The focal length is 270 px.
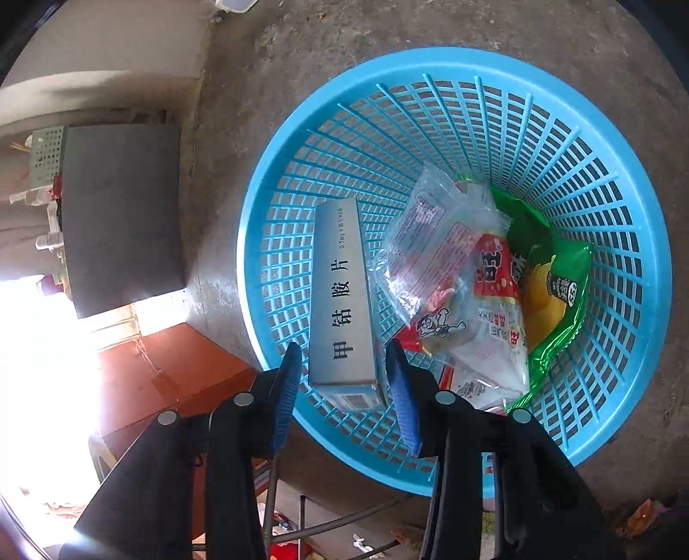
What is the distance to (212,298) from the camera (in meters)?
0.648

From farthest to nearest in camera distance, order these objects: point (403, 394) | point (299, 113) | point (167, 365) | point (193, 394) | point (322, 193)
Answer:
point (167, 365) → point (193, 394) → point (322, 193) → point (299, 113) → point (403, 394)

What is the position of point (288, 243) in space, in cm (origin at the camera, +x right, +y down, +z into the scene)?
(-3.9, -3.0, 18.6)

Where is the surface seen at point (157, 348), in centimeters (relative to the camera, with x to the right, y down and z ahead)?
(-56.0, 19.3, 64.2)

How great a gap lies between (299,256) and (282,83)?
398 mm

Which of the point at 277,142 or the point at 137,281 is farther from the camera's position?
the point at 137,281

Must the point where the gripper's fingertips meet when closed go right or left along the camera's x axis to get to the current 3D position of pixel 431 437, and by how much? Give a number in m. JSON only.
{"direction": "right", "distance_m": 0.024}

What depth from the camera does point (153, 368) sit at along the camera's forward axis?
0.543 metres

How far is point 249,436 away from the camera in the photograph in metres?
0.063

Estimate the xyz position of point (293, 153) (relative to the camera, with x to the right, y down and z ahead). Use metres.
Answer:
(-0.029, -0.078, 0.141)

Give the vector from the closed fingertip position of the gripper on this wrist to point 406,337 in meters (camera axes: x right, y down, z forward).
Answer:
(0.044, 0.001, 0.052)

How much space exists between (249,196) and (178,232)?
728 millimetres

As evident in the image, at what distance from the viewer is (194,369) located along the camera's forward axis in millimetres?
569

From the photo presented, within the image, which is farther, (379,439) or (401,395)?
(379,439)

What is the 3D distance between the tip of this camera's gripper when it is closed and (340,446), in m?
0.075

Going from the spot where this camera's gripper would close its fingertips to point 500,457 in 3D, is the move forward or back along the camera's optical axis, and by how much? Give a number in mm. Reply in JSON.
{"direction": "back", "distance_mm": 74}

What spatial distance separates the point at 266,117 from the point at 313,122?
0.384 metres

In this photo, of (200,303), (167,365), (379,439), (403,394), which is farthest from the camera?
(200,303)

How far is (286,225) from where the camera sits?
0.589 ft

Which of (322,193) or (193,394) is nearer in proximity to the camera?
(322,193)

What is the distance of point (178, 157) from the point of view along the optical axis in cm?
65.0

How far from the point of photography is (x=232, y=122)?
469 mm

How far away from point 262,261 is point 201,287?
1.990ft

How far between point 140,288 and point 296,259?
28.46 inches

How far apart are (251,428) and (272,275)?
0.430 ft

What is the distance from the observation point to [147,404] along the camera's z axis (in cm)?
41.1

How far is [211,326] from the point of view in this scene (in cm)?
69.0
